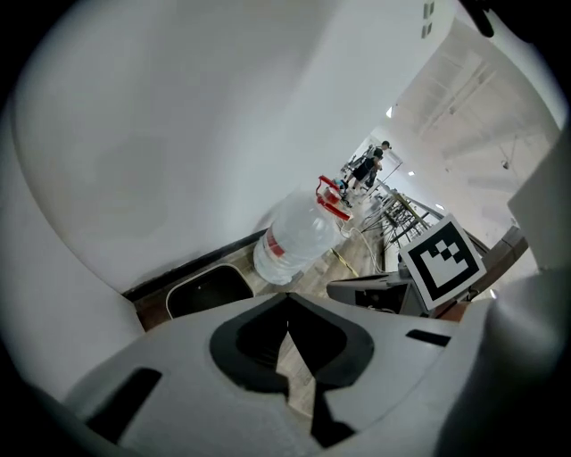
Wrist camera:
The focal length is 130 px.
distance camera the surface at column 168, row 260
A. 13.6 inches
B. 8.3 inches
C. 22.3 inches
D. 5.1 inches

A. 13.6 inches

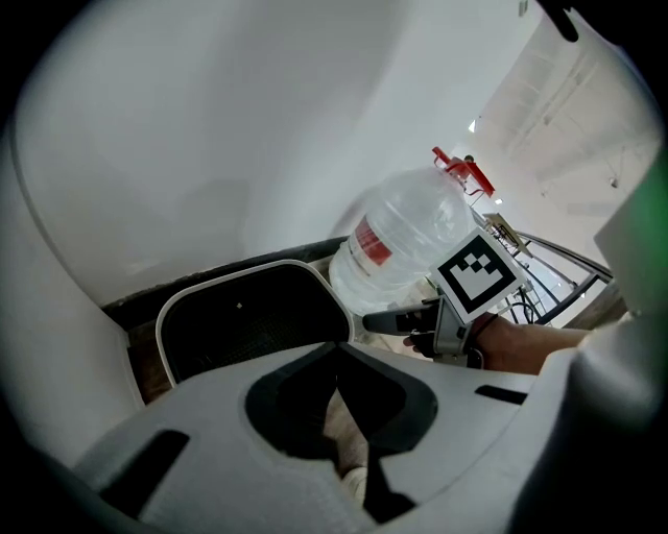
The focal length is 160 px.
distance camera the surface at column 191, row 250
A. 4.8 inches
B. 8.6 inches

B. 8.6 inches

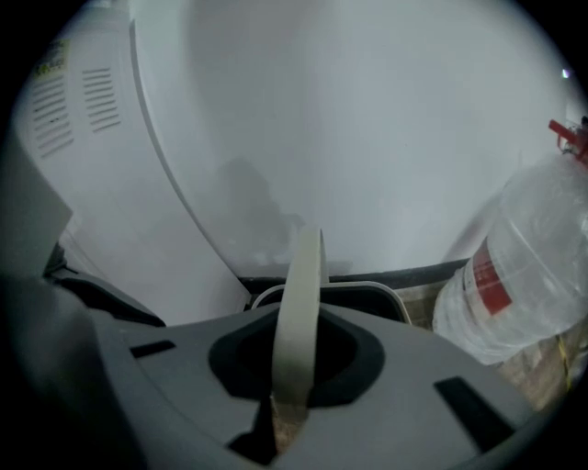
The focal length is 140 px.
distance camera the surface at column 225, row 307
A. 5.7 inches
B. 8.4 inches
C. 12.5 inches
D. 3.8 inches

C. 12.5 inches

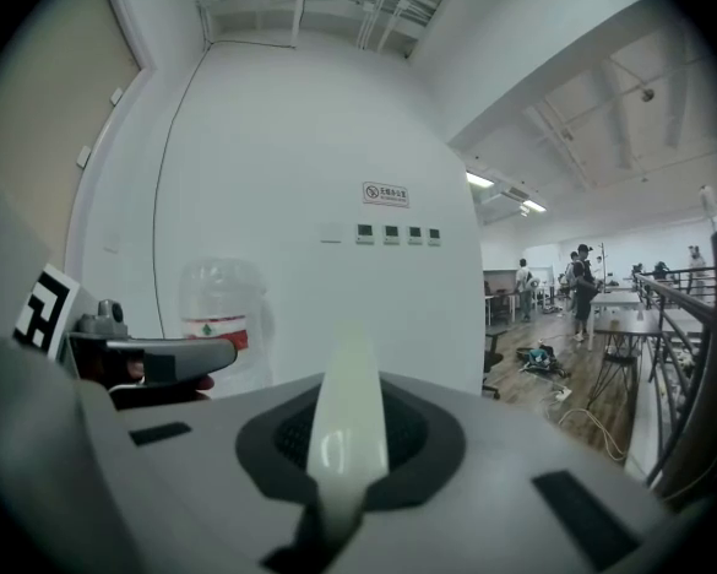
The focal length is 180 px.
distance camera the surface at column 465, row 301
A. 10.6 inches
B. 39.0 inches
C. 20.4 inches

B. 39.0 inches

